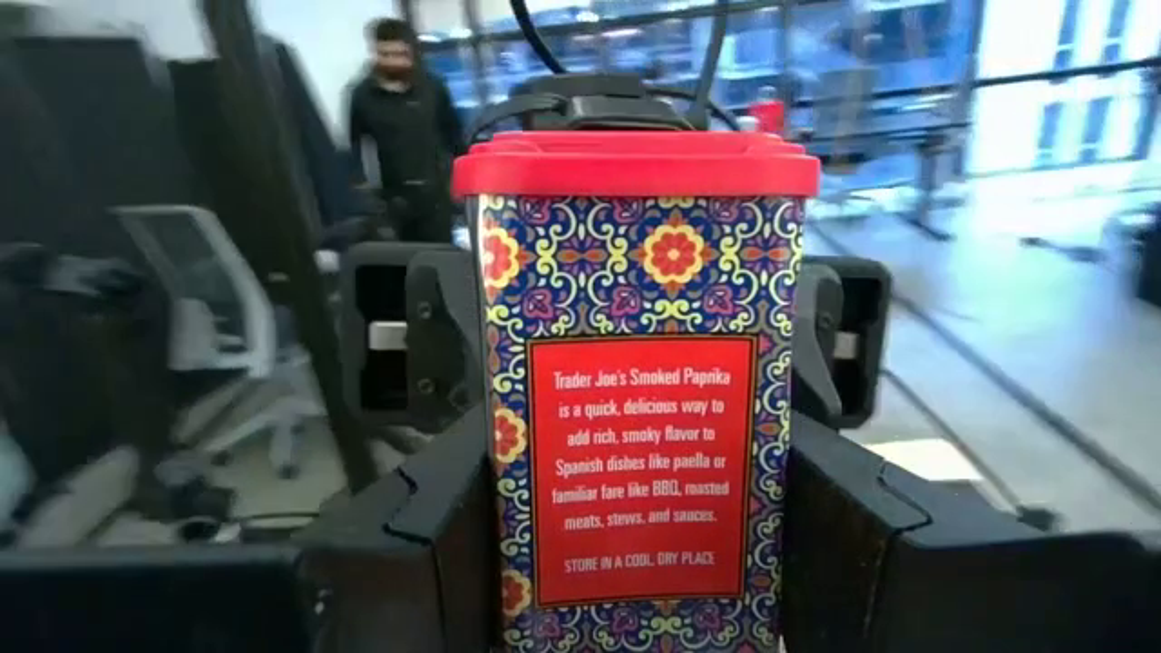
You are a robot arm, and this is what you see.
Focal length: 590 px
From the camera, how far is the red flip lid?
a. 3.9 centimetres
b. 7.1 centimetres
b
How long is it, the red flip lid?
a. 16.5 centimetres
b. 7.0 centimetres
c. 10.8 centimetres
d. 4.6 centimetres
d
